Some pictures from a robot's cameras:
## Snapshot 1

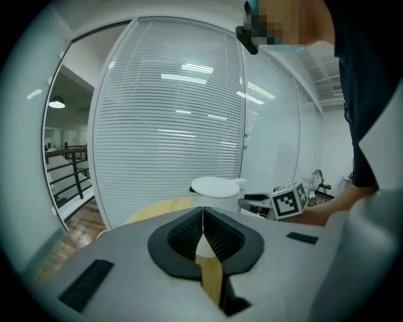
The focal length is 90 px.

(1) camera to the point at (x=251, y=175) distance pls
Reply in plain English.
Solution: Around 31.8 inches.
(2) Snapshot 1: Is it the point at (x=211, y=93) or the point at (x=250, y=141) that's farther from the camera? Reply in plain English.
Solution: That's the point at (x=250, y=141).
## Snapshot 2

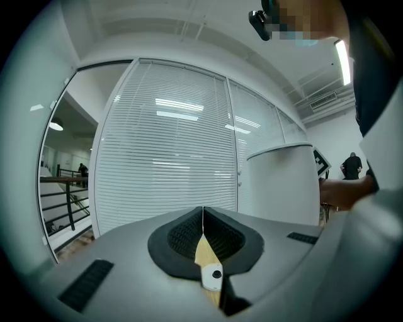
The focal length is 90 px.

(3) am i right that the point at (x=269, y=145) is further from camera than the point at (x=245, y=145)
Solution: yes
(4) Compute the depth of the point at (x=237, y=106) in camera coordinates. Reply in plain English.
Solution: Close to 39.5 inches.
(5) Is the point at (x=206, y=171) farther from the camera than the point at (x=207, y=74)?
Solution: no
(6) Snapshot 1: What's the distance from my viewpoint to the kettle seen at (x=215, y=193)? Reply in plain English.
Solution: Somewhere near 8.7 inches.
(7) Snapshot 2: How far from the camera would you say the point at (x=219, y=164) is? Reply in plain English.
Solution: Somewhere near 31.2 inches.
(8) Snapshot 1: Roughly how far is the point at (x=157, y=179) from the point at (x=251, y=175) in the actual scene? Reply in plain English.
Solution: It comes to 30.7 inches.
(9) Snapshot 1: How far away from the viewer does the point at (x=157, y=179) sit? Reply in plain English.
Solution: Maybe 23.5 inches.
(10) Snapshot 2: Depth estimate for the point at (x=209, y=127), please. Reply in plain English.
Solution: That's 32.5 inches.
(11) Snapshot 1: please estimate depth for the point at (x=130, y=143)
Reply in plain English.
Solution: 20.1 inches.
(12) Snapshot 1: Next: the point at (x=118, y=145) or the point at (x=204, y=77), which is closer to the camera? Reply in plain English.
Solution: Looks like the point at (x=118, y=145).
